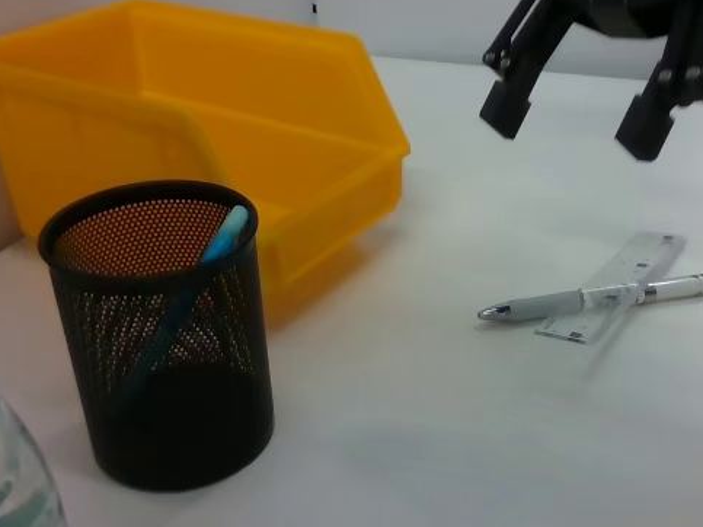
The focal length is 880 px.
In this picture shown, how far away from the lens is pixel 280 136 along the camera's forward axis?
55.7 cm

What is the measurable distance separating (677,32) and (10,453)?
277 mm

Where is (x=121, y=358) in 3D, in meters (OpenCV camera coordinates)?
(-0.087, 0.036, 0.339)

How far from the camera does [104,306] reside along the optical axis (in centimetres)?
32.5

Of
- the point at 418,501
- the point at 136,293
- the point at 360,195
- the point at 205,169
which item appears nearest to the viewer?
the point at 136,293

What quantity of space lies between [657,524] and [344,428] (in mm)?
137

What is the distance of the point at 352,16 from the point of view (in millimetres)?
874

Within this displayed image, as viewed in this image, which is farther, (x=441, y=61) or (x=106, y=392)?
(x=441, y=61)

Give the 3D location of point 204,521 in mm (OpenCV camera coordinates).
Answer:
(-58, 103, 352)

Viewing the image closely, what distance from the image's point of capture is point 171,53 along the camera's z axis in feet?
1.919

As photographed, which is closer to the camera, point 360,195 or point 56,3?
point 360,195

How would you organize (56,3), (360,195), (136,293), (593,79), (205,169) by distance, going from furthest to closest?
1. (593,79)
2. (56,3)
3. (360,195)
4. (205,169)
5. (136,293)

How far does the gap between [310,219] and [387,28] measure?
468 millimetres

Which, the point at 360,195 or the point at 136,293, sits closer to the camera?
the point at 136,293

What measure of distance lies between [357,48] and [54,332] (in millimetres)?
227

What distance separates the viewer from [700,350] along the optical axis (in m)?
0.437

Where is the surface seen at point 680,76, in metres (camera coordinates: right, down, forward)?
(0.126, -0.072, 0.340)

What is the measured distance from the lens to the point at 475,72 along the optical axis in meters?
0.829

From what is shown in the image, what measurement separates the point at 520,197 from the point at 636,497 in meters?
0.279

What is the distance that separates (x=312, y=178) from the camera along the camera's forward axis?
55.5 cm

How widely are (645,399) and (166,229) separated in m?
0.230

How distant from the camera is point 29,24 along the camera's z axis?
0.555m

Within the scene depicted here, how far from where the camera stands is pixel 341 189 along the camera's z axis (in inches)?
18.60
